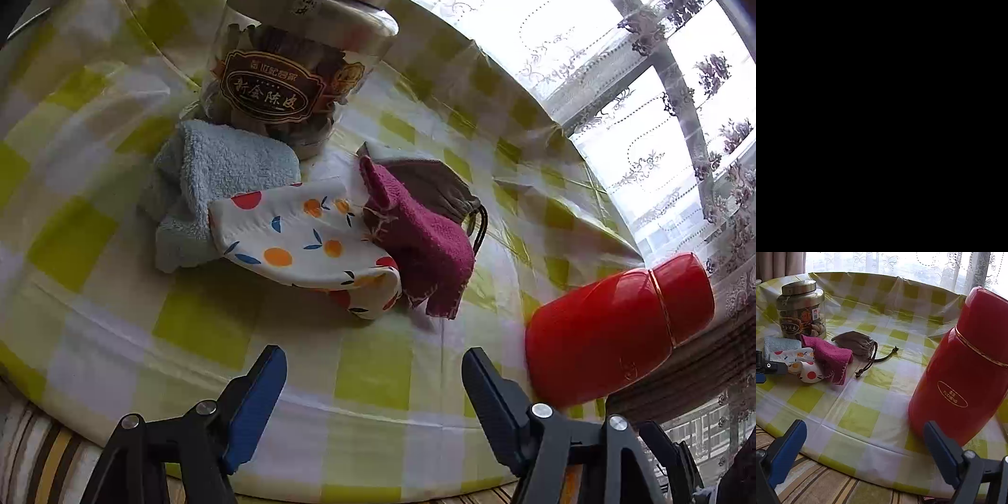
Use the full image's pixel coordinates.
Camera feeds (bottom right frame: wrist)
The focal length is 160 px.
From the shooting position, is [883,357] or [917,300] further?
[917,300]

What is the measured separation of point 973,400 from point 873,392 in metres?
0.190

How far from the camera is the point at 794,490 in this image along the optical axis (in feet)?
0.405

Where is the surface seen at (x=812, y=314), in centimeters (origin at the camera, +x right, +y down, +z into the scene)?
(-16.9, -15.9, 34.2)

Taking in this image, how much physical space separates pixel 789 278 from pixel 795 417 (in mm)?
578

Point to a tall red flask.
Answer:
(971, 378)

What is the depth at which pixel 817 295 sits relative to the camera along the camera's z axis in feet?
1.091

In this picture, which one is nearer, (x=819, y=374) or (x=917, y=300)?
(x=819, y=374)

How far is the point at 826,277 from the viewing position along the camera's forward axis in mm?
568

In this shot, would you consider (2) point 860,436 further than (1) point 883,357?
No

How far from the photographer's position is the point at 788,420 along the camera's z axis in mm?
230

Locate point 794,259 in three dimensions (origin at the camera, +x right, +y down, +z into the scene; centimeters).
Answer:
(-34.3, -48.7, 43.4)

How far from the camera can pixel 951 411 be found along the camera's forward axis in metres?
0.174

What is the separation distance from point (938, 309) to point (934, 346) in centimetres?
17.8

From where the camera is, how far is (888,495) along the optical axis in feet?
0.554

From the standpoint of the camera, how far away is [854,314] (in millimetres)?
552

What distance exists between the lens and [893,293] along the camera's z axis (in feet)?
1.799

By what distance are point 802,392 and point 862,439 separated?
151 millimetres
